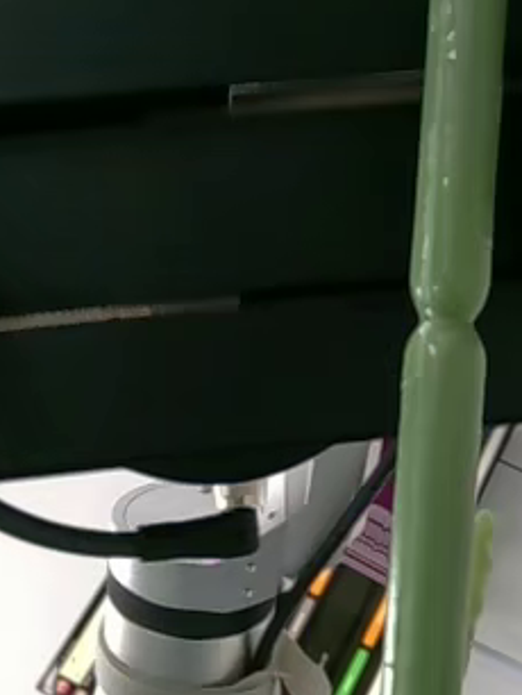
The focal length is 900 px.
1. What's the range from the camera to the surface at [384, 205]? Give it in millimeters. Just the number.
110
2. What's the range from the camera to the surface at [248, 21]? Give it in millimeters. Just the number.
107
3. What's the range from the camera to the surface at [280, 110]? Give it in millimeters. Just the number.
110
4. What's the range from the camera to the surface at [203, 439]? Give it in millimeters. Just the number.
114
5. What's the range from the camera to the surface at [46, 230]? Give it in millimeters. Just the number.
110
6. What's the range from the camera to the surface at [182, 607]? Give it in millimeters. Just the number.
294
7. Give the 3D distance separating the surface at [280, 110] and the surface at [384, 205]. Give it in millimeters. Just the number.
17
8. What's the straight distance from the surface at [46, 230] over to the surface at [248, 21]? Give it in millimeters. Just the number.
34
